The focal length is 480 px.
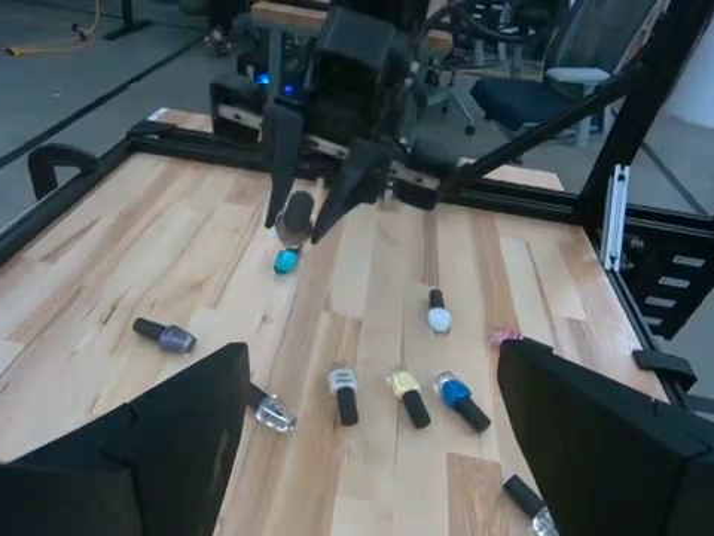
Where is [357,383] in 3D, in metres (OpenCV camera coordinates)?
(0.000, 0.110, 0.458)

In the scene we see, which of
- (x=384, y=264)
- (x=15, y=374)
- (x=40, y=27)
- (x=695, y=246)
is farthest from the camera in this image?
(x=40, y=27)

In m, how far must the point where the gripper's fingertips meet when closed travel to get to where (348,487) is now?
0.305

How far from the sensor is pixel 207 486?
0.079m

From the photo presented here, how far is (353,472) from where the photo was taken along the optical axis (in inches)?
15.15

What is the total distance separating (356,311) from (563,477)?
1.490 ft

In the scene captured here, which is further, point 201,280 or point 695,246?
point 695,246

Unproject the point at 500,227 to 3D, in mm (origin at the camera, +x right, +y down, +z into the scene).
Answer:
(215, -61, 734)

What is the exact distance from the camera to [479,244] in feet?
2.252

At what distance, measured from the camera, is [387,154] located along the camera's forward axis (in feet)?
1.084

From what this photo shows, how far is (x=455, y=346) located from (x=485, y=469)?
0.463 ft

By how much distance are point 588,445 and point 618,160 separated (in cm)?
73.1

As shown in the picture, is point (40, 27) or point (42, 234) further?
point (40, 27)

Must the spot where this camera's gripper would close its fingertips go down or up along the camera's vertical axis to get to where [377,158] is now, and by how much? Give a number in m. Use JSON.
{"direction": "up", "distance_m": 0.094}

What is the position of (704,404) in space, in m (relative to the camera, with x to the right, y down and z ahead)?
(1.239, 0.487, 1.754)

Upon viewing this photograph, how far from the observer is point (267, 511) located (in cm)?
34.9

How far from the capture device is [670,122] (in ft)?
13.510

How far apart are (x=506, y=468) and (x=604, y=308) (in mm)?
291

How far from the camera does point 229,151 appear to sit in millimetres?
781

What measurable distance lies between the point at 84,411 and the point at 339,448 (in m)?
0.216

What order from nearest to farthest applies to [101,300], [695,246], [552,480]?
[552,480]
[101,300]
[695,246]

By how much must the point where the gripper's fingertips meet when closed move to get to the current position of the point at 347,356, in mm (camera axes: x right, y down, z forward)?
(-16, 68, 373)

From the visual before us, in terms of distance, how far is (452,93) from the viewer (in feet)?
11.255

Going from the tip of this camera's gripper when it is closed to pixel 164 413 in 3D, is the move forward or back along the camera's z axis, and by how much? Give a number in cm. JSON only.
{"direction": "back", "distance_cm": 4.1}

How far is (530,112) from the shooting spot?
7.090 feet

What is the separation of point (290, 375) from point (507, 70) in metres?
2.910

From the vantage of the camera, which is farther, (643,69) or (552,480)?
(643,69)
